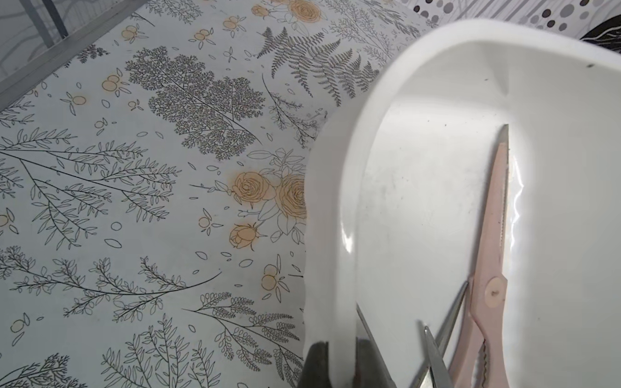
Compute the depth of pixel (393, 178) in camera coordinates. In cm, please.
Around 14.3 centimetres
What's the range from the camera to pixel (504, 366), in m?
Around 0.165 metres
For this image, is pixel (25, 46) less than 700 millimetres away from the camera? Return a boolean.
True
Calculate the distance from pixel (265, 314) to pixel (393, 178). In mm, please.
Around 130 millimetres
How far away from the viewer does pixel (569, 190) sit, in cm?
Around 14.5 centimetres
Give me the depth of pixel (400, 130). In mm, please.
Around 142 millimetres
